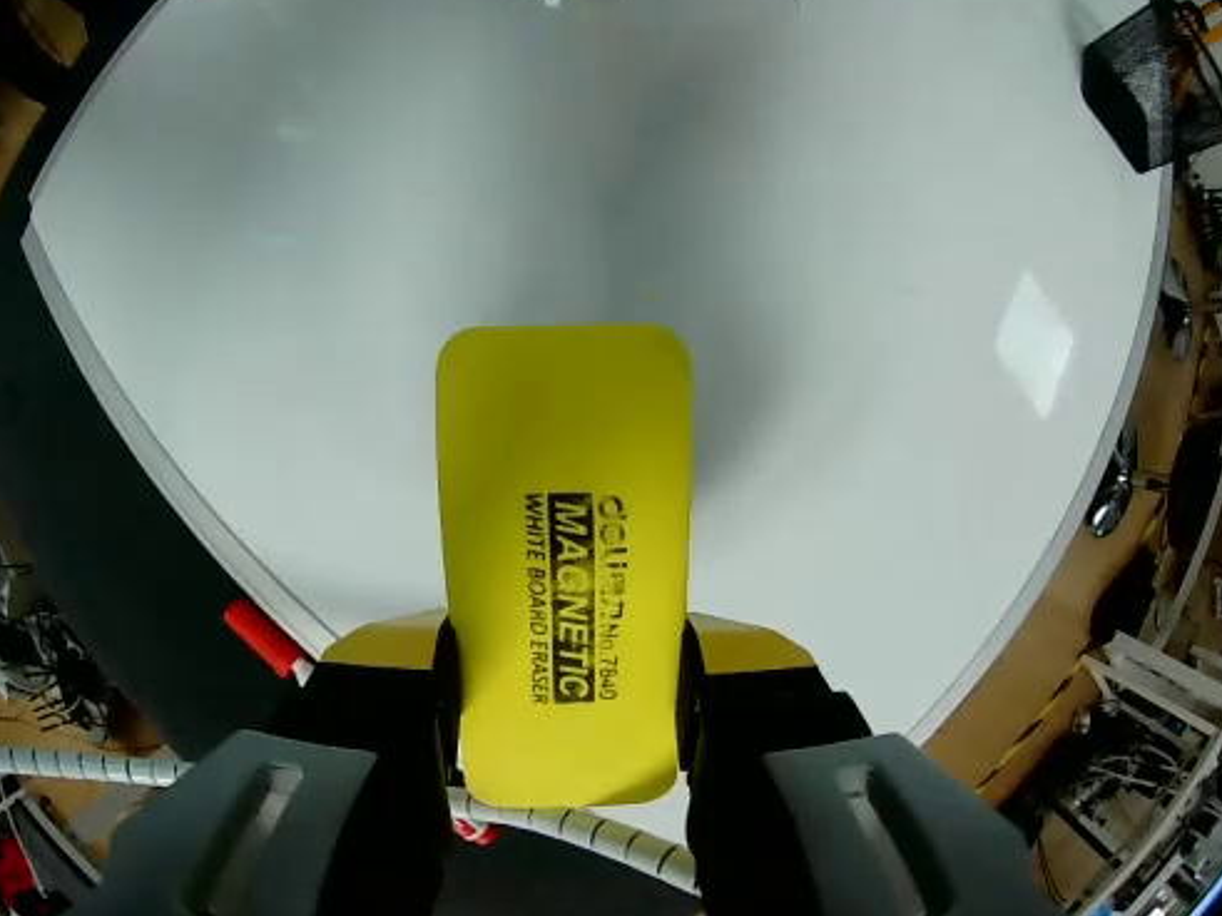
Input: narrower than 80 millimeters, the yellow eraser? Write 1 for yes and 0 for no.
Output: 1
